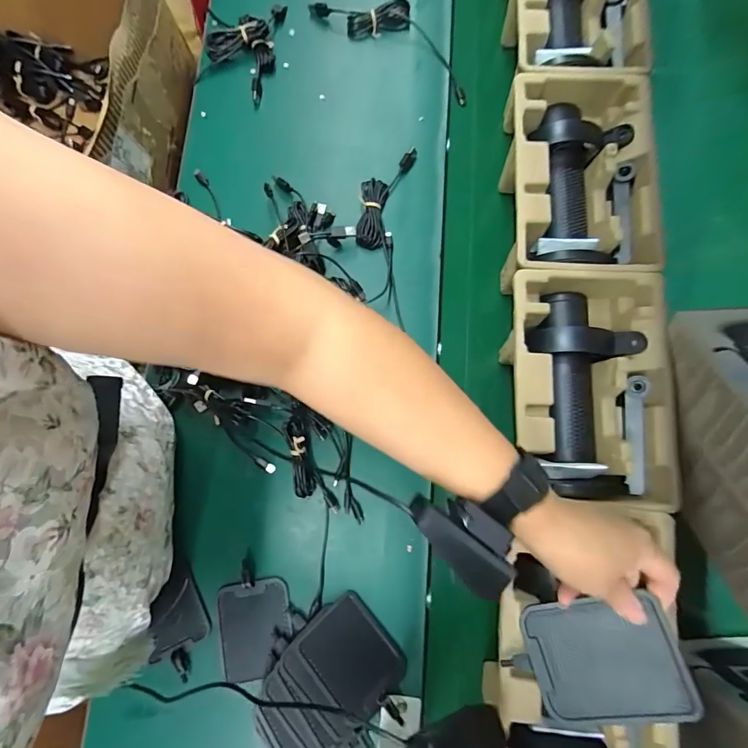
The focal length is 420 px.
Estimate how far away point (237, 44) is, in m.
0.555
